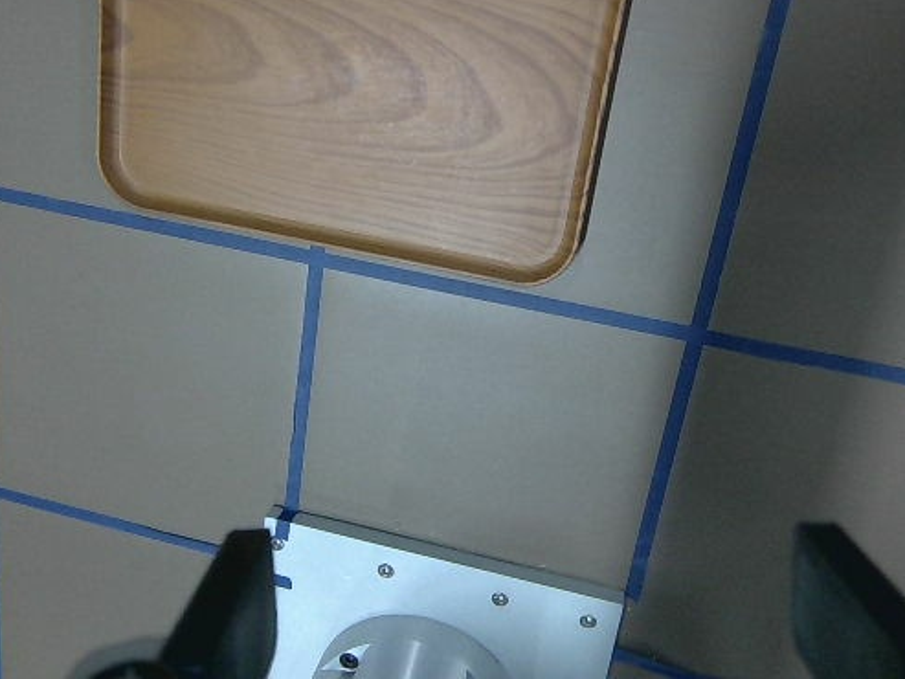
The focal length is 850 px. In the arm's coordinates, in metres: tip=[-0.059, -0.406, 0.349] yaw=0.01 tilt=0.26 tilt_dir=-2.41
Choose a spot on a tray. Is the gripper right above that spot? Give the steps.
Tray: pixel (360, 55)
Spot straight below the gripper: (600, 177)
Offset right in the picture ≈ -0.140 m
Offset up in the picture ≈ 0.069 m
Picture right, in the arm's axes = (cos(yaw), sin(yaw)) = (cos(0.01), sin(0.01)) = (1.000, 0.010)
Picture up, in the arm's axes = (-sin(yaw), cos(yaw)) = (-0.010, 1.000)
Move = offset right * picture right + offset up * picture up = -0.140 * (1.000, 0.010) + 0.069 * (-0.010, 1.000) = (-0.141, 0.068) m
Goal = tip + move = (-0.059, -0.406) + (-0.141, 0.068) = (-0.200, -0.338) m
Length of the move = sqrt((-0.141)^2 + 0.068^2) = 0.157 m
Lined up (within 0.02 m)? 0.157 >= 0.02, so no
